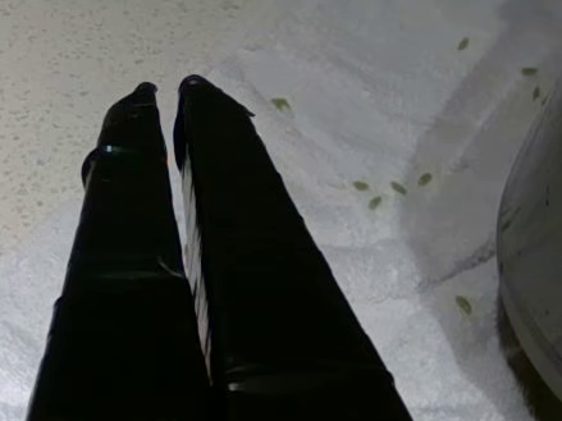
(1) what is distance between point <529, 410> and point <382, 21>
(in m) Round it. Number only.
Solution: 0.23
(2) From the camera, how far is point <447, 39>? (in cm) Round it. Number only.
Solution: 48
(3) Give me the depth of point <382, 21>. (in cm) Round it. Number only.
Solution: 48
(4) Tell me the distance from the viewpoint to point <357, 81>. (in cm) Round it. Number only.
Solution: 45
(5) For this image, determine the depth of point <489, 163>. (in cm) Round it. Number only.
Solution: 42
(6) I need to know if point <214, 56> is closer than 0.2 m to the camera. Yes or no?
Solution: No
